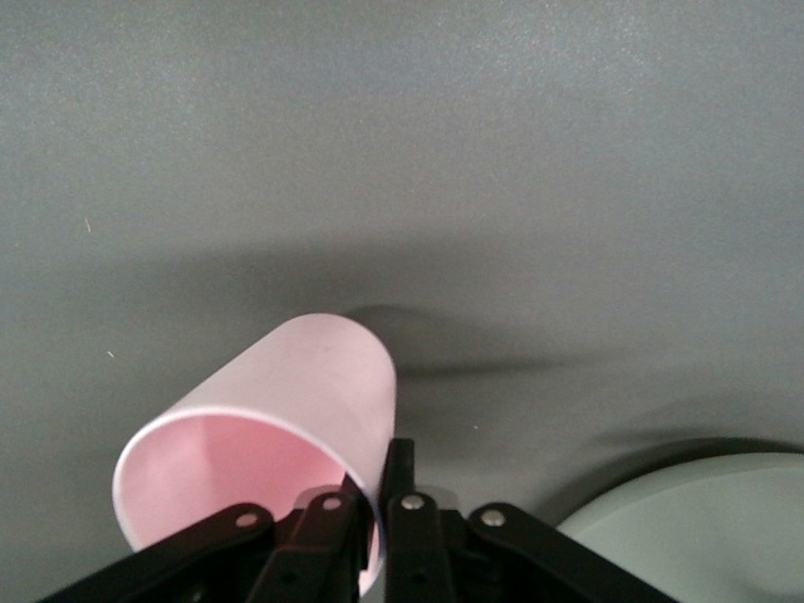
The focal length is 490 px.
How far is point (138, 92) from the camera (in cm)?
19.6
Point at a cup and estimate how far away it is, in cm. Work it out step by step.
Location: (283, 416)
Edge pixels: (157, 417), (383, 460)
Size in the image = sqrt((383 - 157)^2 + (460 - 417)^2) = 230 px
True size ≈ 6.6 cm
Depth = focal length * true size / size in the image = 490 * 6.6 / 230 = 14.1 cm
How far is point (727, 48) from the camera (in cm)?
17.9
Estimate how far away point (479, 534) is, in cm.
10.7
